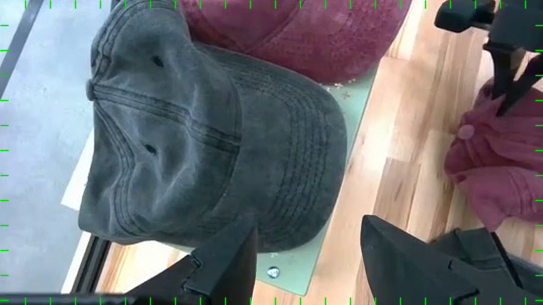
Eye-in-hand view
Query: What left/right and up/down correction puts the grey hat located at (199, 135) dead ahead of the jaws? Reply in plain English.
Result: The gripper is lined up with the grey hat located at (199, 135) once it moves 0.063 m left and 0.009 m up.
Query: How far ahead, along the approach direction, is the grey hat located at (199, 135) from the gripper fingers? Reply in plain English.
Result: For the fingertips to be even with the grey hat located at (199, 135), the arm must advance 0.110 m.
